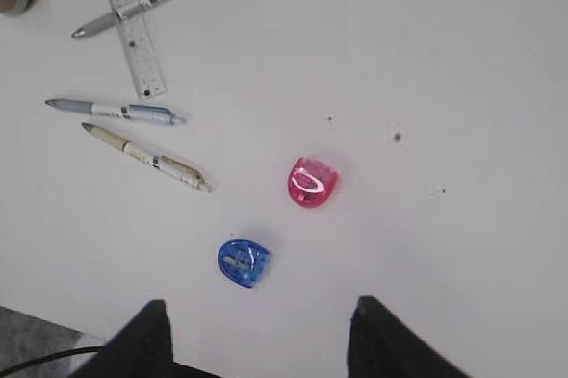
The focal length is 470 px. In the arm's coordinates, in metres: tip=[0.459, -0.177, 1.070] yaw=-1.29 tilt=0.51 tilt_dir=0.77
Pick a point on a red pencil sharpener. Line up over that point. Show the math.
Red pencil sharpener: pixel (312, 180)
Going straight down, the gripper lands at: (337, 249)
Gap right in the picture ≈ -0.019 m
Gap up in the picture ≈ 0.057 m
Picture right, in the arm's axes = (cos(yaw), sin(yaw)) = (cos(-1.29), sin(-1.29)) = (0.277, -0.961)
Picture up, in the arm's axes = (-sin(yaw), cos(yaw)) = (0.961, 0.277)
Move = gap right · picture right + gap up · picture up = -0.019 · (0.277, -0.961) + 0.057 · (0.961, 0.277) = (0.050, 0.034) m
Goal = tip + move = (0.459, -0.177) + (0.050, 0.034) = (0.509, -0.143) m
Length of the move = √(0.050² + 0.034²) = 0.060 m
Lined up before moving (within 0.02 m)? 0.060 ≥ 0.02, so no
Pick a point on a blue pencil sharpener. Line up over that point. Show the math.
Blue pencil sharpener: pixel (242, 259)
Going straight down, the gripper lands at: (337, 249)
Gap right in the picture ≈ -0.078 m
Gap up in the picture ≈ -0.009 m
Picture right, in the arm's axes = (cos(yaw), sin(yaw)) = (cos(-1.29), sin(-1.29)) = (0.277, -0.961)
Picture up, in the arm's axes = (-sin(yaw), cos(yaw)) = (0.961, 0.277)
Move = gap right · picture right + gap up · picture up = -0.078 · (0.277, -0.961) + (-0.009) · (0.961, 0.277) = (-0.030, 0.072) m
Goal = tip + move = (0.459, -0.177) + (-0.030, 0.072) = (0.429, -0.105) m
Length of the move = √((-0.030)² + 0.072²) = 0.078 m
Lined up before moving (within 0.02 m)? 0.078 ≥ 0.02, so no
